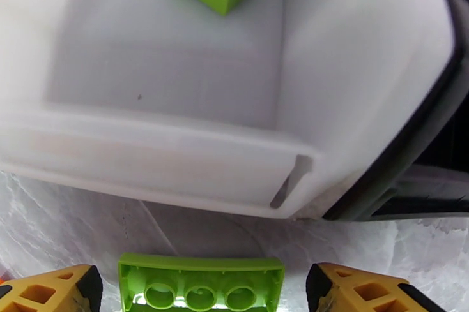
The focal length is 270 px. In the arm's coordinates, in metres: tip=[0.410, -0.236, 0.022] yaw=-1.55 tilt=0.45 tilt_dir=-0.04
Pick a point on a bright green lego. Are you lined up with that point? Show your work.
Bright green lego: pixel (168, 292)
Going straight down, the gripper lands at: (212, 276)
Gap right in the picture ≈ -0.017 m
Gap up in the picture ≈ -0.010 m
Picture right, in the arm's axes = (cos(yaw), sin(yaw)) = (cos(-1.55), sin(-1.55)) = (0.021, -1.000)
Picture up, in the arm's axes = (-sin(yaw), cos(yaw)) = (1.000, 0.021)
Move = gap right × picture right + gap up × picture up = -0.017 × (0.021, -1.000) + (-0.010) × (1.000, 0.021) = (-0.010, 0.017) m
Target = tip + move = (0.410, -0.236) + (-0.010, 0.017) = (0.400, -0.219) m
Length of the move = √((-0.010)² + 0.017²) = 0.01972 m
Lined up (within 0.02 m)? 0.01972 < 0.02, so yes
